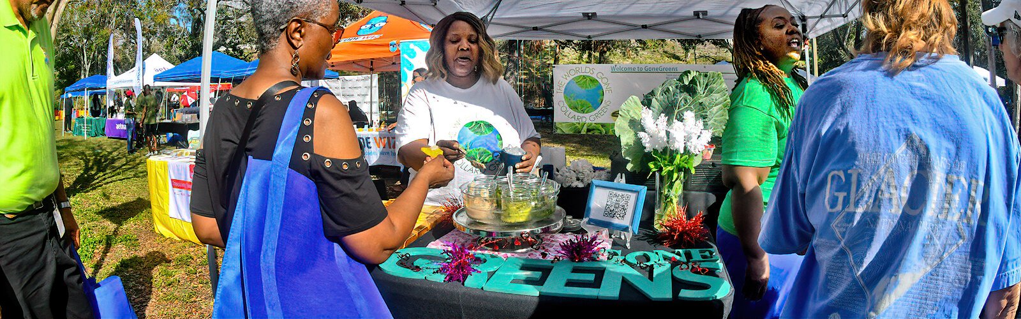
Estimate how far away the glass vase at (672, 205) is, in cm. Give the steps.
Opposite edges: (660, 172), (658, 230)
Actual size ~ 23.6 cm
Size in the image = sqrt((660 - 658)**2 + (230 - 172)**2) = 58 px
Focal length ~ 570 px
Distance = focal length * actual size / size in the image = 570 * 23.6 / 58 = 231.9 cm
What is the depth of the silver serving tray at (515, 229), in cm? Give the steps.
Opposite edges: (453, 223), (564, 222)
Actual size ~ 37.5 cm
Size in the image = sqrt((564 - 453)**2 + (223 - 222)**2) = 111 px
Distance = focal length * actual size / size in the image = 570 * 37.5 / 111 = 192.6 cm
